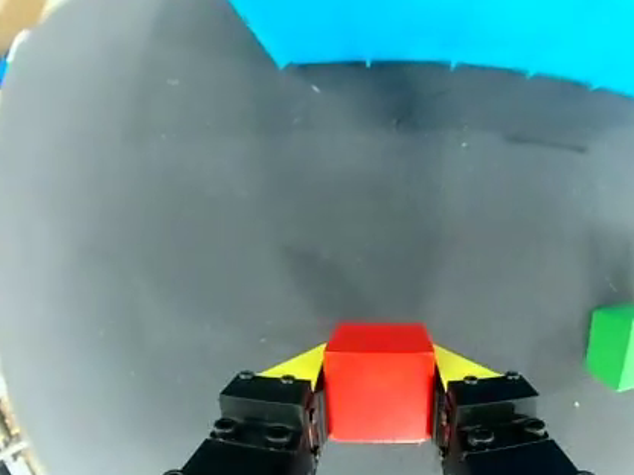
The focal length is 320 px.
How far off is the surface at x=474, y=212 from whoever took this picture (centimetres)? 10.9
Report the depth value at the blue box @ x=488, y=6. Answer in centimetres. 6.5
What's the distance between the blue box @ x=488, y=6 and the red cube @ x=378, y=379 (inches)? 4.4
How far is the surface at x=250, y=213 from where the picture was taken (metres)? 0.128
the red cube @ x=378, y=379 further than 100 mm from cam no
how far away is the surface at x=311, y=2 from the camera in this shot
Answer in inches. 3.0
